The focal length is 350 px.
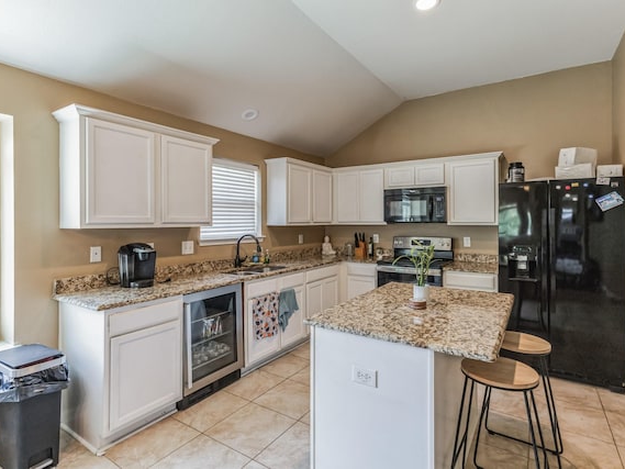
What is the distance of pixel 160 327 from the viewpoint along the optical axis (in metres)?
2.51

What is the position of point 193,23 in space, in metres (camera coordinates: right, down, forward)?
(-0.83, -1.48, 2.51)

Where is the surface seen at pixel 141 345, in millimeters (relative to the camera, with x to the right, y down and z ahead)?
(-1143, 742, 2397)

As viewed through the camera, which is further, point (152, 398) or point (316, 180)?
point (316, 180)

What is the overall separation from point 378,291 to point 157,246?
6.53 ft

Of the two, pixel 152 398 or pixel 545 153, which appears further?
pixel 545 153

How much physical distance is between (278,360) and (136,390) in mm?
1538

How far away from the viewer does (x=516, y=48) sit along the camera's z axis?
132 inches

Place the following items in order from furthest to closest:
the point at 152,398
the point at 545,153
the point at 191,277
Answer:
1. the point at 545,153
2. the point at 191,277
3. the point at 152,398

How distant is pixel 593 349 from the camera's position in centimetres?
297

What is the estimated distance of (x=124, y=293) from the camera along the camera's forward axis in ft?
8.15

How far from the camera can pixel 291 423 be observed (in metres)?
2.53

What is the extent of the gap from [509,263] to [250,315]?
246cm

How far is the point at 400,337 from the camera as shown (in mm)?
1518

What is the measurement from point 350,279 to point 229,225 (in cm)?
169

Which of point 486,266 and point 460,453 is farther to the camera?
point 486,266

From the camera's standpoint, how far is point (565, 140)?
379 centimetres

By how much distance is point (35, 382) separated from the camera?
2.05 meters

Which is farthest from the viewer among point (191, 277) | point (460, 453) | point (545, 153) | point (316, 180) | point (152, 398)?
point (316, 180)

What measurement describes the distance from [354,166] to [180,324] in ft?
10.8

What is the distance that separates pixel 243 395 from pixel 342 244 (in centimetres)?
288

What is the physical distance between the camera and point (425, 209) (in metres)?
4.20

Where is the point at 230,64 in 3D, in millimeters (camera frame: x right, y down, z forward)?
(-686, -1422, 2980)
